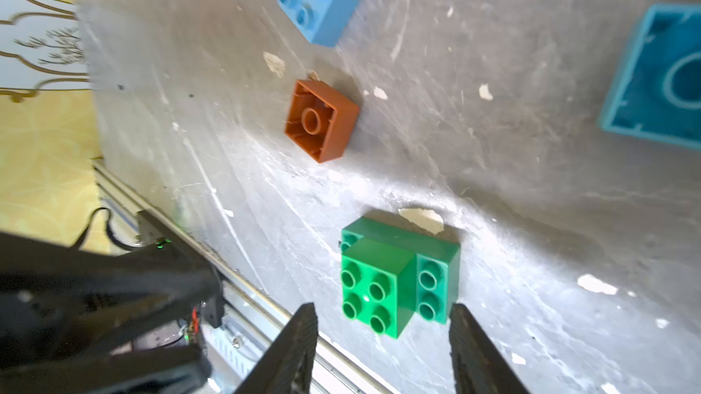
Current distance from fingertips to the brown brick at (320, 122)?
3.6 inches

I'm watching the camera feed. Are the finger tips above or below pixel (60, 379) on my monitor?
above

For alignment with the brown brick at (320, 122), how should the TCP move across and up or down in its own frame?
left 1.2 inches and up 1.6 inches

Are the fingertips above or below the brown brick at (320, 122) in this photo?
below

